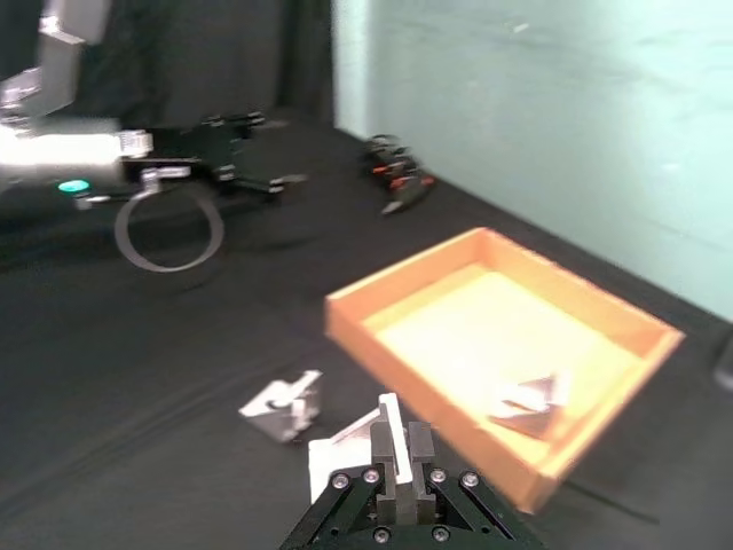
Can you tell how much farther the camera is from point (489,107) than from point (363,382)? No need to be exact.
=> 55 cm.
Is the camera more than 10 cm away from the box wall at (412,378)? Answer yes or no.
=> Yes.
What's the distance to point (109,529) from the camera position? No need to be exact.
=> 24 cm.
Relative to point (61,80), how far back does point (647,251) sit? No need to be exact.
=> 43 cm.
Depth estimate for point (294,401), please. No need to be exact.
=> 28 cm.
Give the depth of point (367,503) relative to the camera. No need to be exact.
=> 12 cm.
